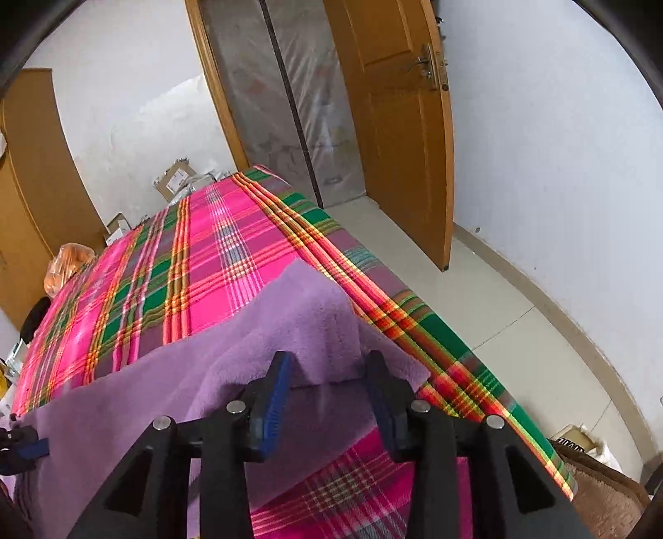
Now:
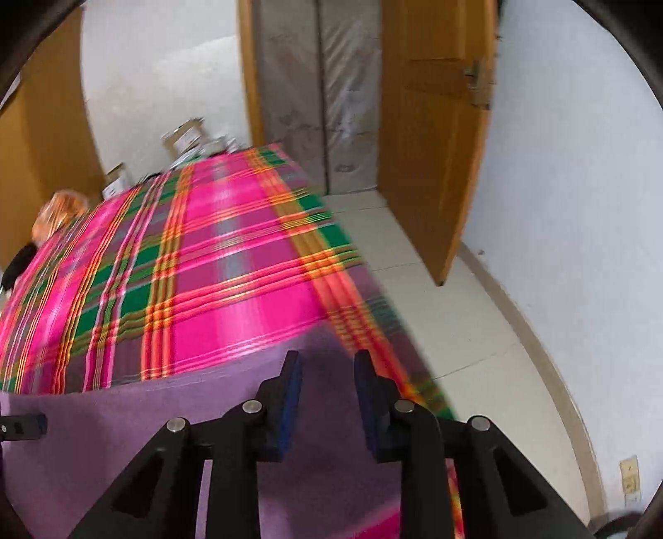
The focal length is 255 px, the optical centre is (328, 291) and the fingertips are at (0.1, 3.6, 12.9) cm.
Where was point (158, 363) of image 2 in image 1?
[178, 336]
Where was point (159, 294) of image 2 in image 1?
[175, 289]
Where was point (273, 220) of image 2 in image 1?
[266, 217]
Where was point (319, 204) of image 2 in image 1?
[303, 198]
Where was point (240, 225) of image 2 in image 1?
[238, 227]
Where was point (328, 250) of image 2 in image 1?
[314, 224]
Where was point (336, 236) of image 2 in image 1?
[321, 215]
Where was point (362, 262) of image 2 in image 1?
[342, 228]
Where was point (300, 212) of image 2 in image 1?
[288, 207]
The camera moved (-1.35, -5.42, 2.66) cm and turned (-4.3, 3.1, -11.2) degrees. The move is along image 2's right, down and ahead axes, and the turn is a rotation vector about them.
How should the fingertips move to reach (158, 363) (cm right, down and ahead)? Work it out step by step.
In image 1: (178, 336)
Lens distortion: too large to triangulate
Depth ≈ 14.9 cm
Right of the camera ≈ -12.3 cm
Down from the camera ≈ 5.2 cm
From the fingertips = (right, down, depth) - fingertips = (-12.3, 5.2, 14.9) - (0.1, 3.6, 12.9) = (-12.4, 1.6, 2.0) cm
Is that point where the fingertips would close? no
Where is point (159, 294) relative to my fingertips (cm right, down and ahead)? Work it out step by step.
In image 1: (175, 289)
Lens distortion: too large to triangulate
Depth ≈ 19.7 cm
Right of the camera ≈ -15.6 cm
Down from the camera ≈ 0.2 cm
From the fingertips = (right, down, depth) - fingertips = (-15.6, 0.2, 19.7) - (0.1, 3.6, 12.9) = (-15.7, -3.4, 6.8) cm
Is that point where the fingertips would close? no
